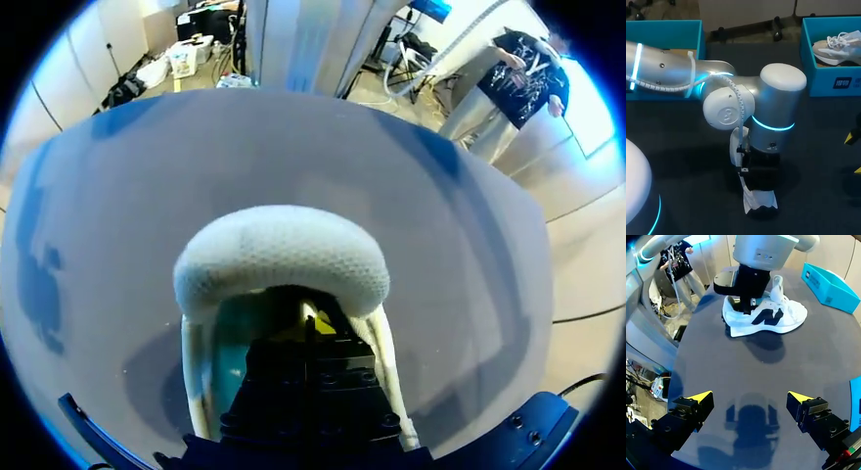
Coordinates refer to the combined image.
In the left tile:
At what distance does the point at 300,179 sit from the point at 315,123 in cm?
7.2

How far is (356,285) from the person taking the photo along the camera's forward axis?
0.228ft

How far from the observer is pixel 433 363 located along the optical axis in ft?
0.483

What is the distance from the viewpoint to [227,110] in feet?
0.575

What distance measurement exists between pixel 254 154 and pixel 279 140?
0.027m

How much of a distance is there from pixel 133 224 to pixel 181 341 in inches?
4.19

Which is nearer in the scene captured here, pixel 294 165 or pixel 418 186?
pixel 294 165

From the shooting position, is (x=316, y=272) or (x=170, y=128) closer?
(x=316, y=272)

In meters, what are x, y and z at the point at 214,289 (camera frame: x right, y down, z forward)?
(-0.032, 0.016, 0.061)

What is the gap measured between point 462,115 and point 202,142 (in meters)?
1.430

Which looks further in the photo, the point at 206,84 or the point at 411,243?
the point at 206,84

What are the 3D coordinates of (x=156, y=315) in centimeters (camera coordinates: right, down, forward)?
(-11.7, 5.7, 11.7)

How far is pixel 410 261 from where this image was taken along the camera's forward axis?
0.553ft

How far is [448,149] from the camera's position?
231mm

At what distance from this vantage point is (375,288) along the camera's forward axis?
7.4 cm

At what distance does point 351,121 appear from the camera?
20.0cm

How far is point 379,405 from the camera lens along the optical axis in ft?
0.164

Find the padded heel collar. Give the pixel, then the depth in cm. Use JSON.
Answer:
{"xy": [279, 257], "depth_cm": 5.8}
